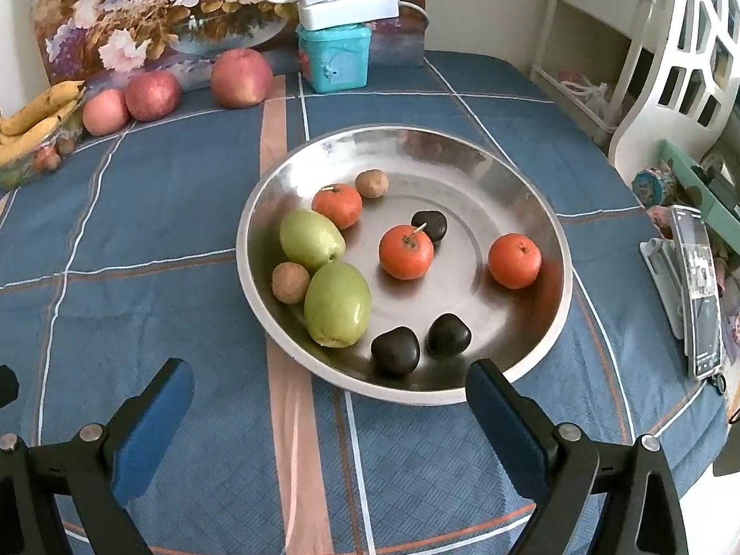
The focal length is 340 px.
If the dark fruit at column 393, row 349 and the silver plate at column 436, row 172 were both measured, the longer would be the silver plate.
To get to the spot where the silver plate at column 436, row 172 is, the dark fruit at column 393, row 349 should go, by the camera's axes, 6.0 cm to the right, 13.0 cm up and 10.0 cm forward.
